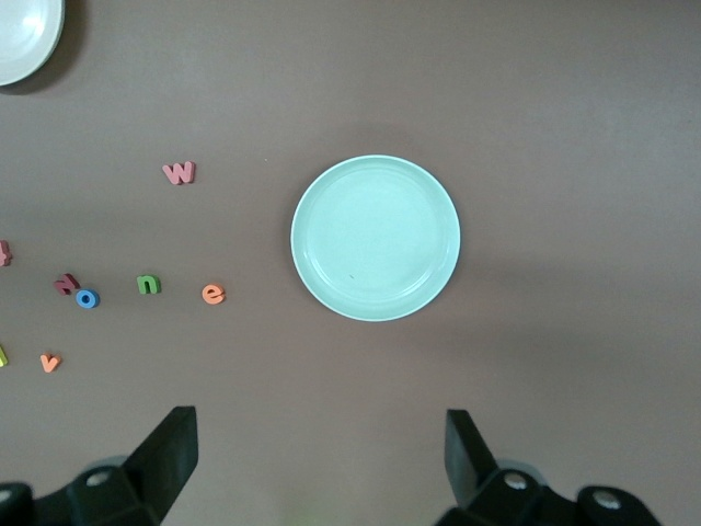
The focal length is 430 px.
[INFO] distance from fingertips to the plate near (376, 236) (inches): 14.4
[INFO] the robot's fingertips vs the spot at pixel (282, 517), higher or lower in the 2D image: higher
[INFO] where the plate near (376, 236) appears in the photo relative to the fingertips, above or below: above
